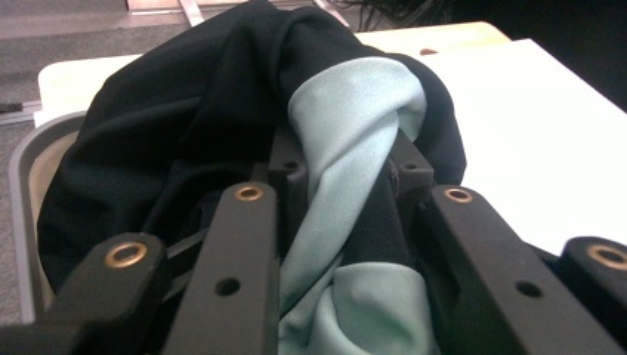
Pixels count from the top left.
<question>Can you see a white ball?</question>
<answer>no</answer>
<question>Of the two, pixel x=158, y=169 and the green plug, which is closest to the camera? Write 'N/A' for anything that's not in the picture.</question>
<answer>N/A</answer>
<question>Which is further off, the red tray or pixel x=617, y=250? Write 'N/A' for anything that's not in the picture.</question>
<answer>N/A</answer>
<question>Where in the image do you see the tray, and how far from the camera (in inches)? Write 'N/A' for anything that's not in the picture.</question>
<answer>x=22, y=193, 6 in</answer>
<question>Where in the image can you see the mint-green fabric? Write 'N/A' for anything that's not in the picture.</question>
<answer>x=348, y=148</answer>
